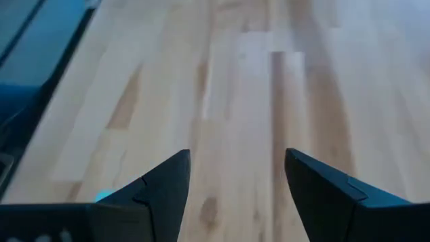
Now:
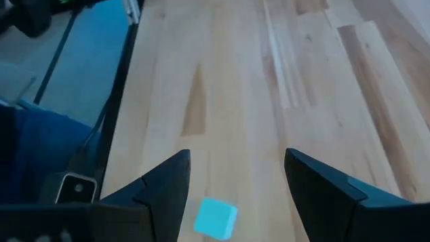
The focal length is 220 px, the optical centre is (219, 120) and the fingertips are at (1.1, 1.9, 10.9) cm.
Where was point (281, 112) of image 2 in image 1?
[199, 122]
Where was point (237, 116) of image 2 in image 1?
[161, 118]
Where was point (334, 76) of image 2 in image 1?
[253, 97]
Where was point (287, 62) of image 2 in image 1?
[218, 75]
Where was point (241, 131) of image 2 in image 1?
[160, 133]
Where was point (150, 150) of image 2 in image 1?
[75, 138]
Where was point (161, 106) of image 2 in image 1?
[96, 97]
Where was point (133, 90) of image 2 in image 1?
[74, 76]
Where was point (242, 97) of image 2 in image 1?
[170, 101]
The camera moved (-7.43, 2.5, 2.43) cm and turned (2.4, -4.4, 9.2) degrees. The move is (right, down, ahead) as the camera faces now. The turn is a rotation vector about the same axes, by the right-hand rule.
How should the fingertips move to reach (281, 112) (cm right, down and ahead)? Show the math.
Match in image 1: (199, 122)
Lens distortion: small
Corrected for the turn = (199, 122) rotated by (-2.4, 4.4, -9.2) degrees = (217, 133)
Shift in x = 217 − 281 = -64 px
Pixels from centre = 217 − 219 = -2 px
Depth = (focal length × move right − pixels from centre × move ahead) ÷ shift = (220 × (-7.43) − (-2) × 2.43) ÷ (-64) = (-1634.6 − (-4.86)) ÷ (-64) = -1629.74 ÷ (-64) = 25.5 cm
Right of the camera = (x − centre x) × depth ÷ focal length = (281 − 219) × 25.5 ÷ 220 = 7.2 cm
Down from the camera = (y − centre y) × depth ÷ focal length = (112 − 120) × 25.5 ÷ 220 = -0.9 cm
Offset = (right, down, depth) − fingertips = (7.2, -0.9, 25.5) − (1.1, 1.9, 10.9) = (6.1, -2.8, 14.6) cm
Between the fingers? no
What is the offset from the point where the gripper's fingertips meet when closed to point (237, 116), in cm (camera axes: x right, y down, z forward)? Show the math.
Match in image 1: (161, 118)
Lens distortion: small
Corrected for the turn = (161, 118) rotated by (-2.4, 4.4, -9.2) degrees = (180, 135)
Shift in x = 180 − 237 = -57 px
Pixels from centre = 180 − 219 = -39 px
Depth = (focal length × move right − pixels from centre × move ahead) ÷ shift = (220 × (-7.43) − (-39) × 2.43) ÷ (-57) = (-1634.6 − (-94.77)) ÷ (-57) = -1539.83 ÷ (-57) = 27.0 cm
Right of the camera = (x − centre x) × depth ÷ focal length = (237 − 219) × 27.0 ÷ 220 = 2.2 cm
Down from the camera = (y − centre y) × depth ÷ focal length = (116 − 120) × 27.0 ÷ 220 = -0.5 cm
Offset = (right, down, depth) − fingertips = (2.2, -0.5, 27.0) − (1.1, 1.9, 10.9) = (1.1, -2.4, 16.1) cm
Between the fingers? no
